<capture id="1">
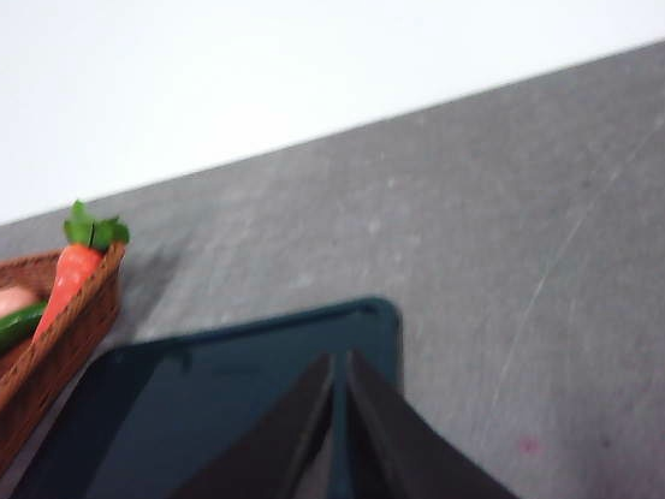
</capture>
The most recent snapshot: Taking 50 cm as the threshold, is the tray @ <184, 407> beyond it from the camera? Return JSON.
{"value": false}
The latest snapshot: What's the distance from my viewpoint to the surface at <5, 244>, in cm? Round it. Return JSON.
{"value_cm": 83}
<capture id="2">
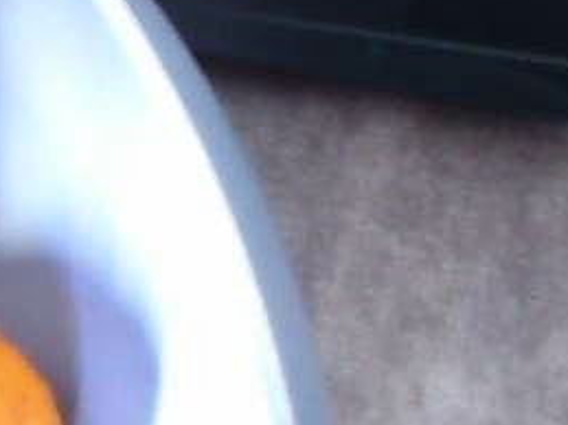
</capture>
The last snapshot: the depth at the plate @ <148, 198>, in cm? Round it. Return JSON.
{"value_cm": 13}
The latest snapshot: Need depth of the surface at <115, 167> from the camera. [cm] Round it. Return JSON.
{"value_cm": 13}
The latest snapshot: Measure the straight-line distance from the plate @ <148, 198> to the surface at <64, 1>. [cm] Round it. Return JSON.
{"value_cm": 3}
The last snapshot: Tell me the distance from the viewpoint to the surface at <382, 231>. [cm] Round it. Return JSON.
{"value_cm": 21}
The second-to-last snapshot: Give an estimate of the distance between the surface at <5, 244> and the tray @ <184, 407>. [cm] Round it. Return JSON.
{"value_cm": 60}
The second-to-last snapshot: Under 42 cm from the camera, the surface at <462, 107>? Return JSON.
{"value": false}
